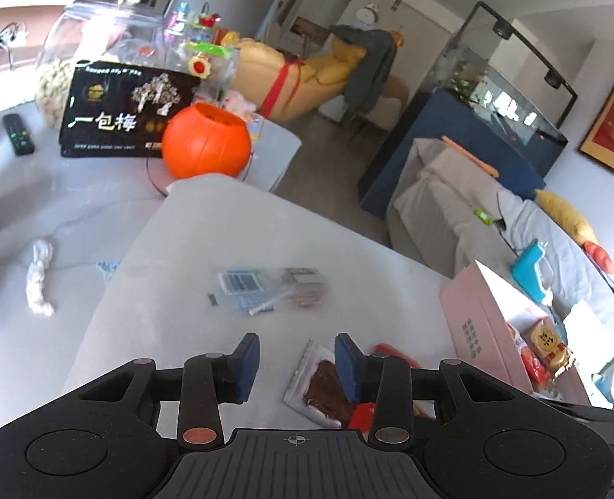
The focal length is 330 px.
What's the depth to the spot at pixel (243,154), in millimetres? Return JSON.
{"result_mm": 505}
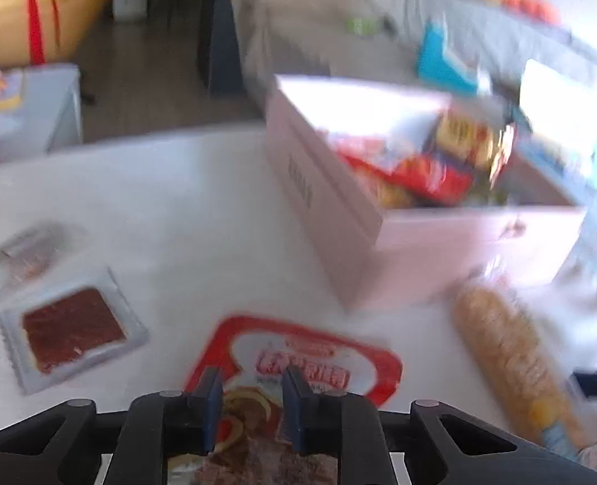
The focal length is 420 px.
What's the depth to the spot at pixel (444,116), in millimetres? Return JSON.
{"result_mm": 397}
